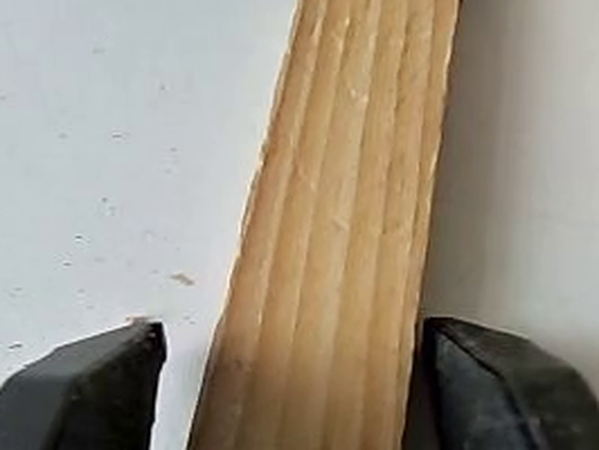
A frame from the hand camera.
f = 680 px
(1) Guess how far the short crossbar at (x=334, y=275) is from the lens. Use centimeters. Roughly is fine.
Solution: It's 10 cm away.
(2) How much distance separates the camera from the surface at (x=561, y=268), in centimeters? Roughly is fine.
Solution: 11 cm, roughly.
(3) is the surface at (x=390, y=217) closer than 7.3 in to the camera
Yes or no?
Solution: Yes.
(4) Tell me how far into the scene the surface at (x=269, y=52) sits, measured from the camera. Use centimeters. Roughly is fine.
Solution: Depth: 13 cm.
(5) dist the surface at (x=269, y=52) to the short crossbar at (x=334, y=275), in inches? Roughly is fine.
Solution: They're about 2 in apart.
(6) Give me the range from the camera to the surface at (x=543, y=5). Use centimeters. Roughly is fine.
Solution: It's 14 cm away.
